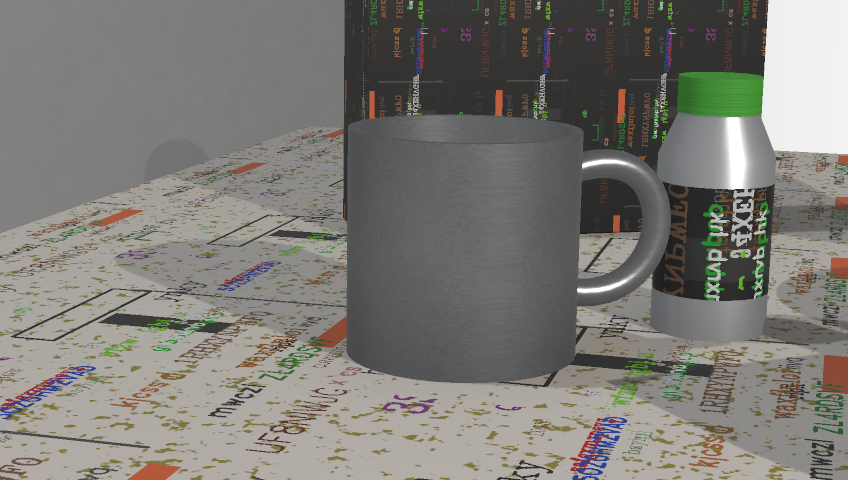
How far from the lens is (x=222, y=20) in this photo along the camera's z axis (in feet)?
13.63

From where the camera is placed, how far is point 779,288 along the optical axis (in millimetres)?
640

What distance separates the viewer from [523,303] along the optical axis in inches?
19.63

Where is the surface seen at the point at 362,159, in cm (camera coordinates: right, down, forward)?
(-2.0, -2.6, 50.4)

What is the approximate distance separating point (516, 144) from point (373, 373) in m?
0.09

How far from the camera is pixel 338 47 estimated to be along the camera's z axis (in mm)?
4525

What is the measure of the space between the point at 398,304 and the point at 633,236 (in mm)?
269

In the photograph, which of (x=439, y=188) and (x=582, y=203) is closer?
(x=439, y=188)

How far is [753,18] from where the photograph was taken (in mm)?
748

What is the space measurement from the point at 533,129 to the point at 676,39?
0.22 m

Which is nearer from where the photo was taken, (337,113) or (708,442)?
(708,442)

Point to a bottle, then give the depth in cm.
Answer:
(716,211), 54.6 cm

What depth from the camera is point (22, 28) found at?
3.66m

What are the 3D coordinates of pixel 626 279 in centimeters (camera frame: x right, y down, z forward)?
(7.1, 1.4, 54.4)

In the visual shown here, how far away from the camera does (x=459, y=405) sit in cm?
47.5

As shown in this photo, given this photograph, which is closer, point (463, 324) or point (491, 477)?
point (491, 477)

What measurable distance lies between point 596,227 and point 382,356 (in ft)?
0.86

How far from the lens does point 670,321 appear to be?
0.56m
